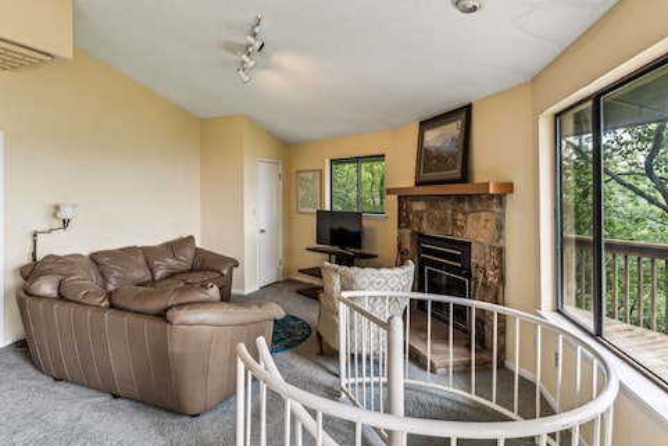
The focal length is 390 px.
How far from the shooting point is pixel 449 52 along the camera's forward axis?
106 inches

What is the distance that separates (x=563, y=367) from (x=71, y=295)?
3.30 meters

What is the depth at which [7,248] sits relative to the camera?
3640mm

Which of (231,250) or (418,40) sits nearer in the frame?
(418,40)

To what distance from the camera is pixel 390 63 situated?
10.1 feet

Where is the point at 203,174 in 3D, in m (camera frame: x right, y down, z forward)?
(-1.99, -0.76, 5.78)

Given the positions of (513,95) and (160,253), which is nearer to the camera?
(513,95)

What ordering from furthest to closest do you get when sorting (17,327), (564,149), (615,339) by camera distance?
(17,327)
(564,149)
(615,339)

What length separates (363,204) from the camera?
5585 millimetres

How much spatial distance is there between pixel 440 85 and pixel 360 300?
6.48 feet

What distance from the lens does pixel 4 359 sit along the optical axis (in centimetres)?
332

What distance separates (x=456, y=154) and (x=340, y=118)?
168 centimetres

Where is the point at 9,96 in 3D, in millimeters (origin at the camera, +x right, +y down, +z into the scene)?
(-3155, -1233, 3574)

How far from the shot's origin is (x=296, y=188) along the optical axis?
6.43 m

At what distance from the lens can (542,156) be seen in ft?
9.21

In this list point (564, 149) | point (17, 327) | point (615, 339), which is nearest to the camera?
point (615, 339)

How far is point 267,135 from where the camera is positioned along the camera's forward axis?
5.88 metres

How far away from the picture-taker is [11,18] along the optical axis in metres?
2.66

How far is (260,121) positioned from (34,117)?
105 inches

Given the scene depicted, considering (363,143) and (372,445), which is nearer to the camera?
(372,445)

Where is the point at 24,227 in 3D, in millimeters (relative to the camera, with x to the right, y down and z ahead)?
(-3093, 31, 3773)

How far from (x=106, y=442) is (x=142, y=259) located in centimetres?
280

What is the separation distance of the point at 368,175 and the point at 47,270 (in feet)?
12.6
